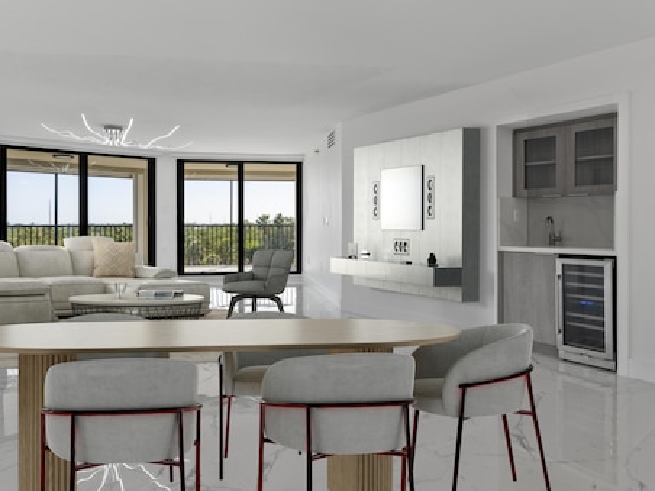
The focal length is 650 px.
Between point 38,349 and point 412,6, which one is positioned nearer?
point 38,349

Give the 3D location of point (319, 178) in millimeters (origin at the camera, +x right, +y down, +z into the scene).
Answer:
(-139, -1128, 10935)

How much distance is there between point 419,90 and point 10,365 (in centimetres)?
466

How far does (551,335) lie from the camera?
5.88 metres

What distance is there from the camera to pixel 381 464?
2.64 metres

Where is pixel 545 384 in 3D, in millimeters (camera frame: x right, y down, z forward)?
(1602, 1023, 4872)

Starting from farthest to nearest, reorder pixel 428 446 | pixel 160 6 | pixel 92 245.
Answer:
1. pixel 92 245
2. pixel 160 6
3. pixel 428 446

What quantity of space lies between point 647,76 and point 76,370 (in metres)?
4.74

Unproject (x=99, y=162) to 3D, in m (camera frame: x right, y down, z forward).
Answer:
(-4.06, -1.47, 11.32)

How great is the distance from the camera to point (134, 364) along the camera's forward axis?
6.41ft

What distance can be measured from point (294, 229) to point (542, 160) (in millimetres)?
7238

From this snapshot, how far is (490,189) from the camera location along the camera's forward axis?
21.4ft

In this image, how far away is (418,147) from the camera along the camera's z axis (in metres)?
7.09

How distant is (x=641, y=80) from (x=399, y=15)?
80.6 inches

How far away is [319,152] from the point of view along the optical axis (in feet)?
36.2

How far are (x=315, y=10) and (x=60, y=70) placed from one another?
2.80 metres

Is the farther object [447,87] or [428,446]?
[447,87]

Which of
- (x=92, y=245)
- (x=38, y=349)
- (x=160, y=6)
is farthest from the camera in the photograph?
(x=92, y=245)

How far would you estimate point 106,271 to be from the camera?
28.0ft

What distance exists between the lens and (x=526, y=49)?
528cm

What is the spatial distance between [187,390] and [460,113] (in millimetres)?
5451

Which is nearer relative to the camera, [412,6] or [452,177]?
[412,6]

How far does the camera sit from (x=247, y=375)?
293 cm
